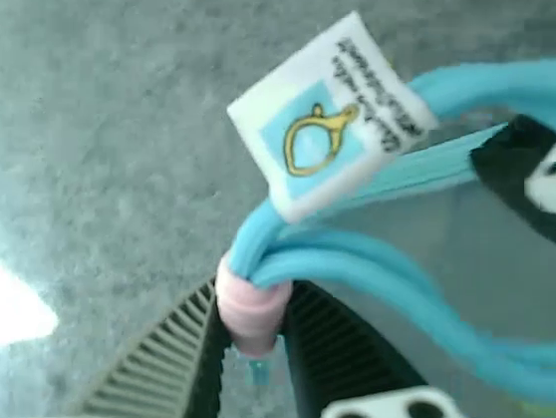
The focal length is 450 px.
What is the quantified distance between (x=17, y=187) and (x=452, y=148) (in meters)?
0.180

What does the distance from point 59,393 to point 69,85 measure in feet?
0.425

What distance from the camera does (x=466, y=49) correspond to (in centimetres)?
16.6

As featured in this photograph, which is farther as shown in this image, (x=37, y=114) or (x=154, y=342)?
(x=37, y=114)

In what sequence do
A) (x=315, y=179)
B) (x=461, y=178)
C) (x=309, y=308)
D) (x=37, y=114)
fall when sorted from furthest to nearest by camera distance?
(x=37, y=114) → (x=461, y=178) → (x=309, y=308) → (x=315, y=179)

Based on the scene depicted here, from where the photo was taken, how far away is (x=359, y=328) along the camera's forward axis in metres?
0.095

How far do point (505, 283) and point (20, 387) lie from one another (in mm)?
193

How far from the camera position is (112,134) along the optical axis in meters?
0.192

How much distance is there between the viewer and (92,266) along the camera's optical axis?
18.6cm

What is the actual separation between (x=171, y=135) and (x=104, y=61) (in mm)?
48

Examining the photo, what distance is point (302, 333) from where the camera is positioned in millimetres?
97

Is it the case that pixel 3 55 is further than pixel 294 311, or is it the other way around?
pixel 3 55

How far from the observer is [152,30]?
0.639 ft

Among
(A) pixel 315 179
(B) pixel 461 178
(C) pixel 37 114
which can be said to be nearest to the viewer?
(A) pixel 315 179

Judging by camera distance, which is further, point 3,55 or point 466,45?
point 3,55

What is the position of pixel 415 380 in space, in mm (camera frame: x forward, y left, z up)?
(82, -25, -32)

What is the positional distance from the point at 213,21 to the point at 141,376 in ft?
0.498

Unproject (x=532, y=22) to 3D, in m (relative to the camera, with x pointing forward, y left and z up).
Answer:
(0.163, -0.092, 0.067)

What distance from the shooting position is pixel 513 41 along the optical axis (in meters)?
0.163

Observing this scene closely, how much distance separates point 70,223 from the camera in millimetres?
190

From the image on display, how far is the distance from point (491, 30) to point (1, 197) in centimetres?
21.1

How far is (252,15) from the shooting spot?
0.186 metres

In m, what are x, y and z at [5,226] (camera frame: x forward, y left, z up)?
(0.196, 0.118, -0.008)
